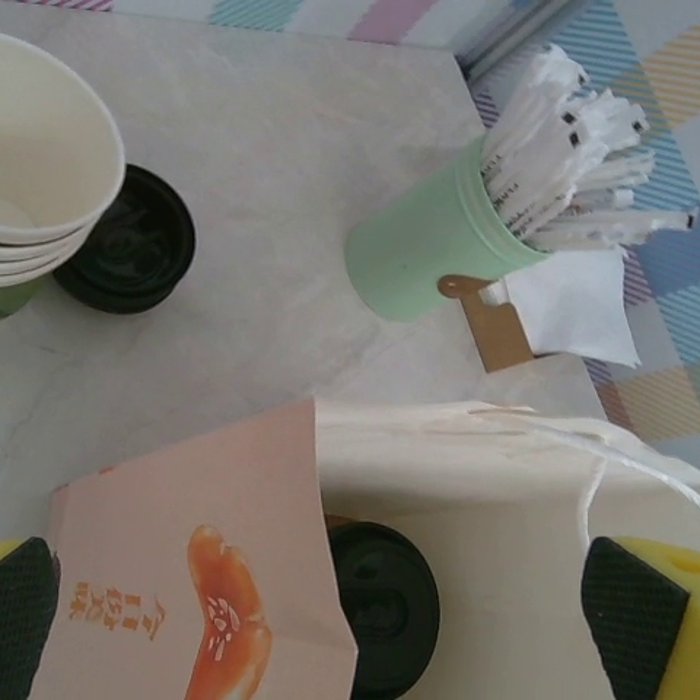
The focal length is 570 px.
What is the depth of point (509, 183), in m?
0.39
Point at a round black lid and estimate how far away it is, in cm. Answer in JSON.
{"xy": [137, 251], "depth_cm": 37.4}
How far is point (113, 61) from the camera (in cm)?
44.2
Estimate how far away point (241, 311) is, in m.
0.45
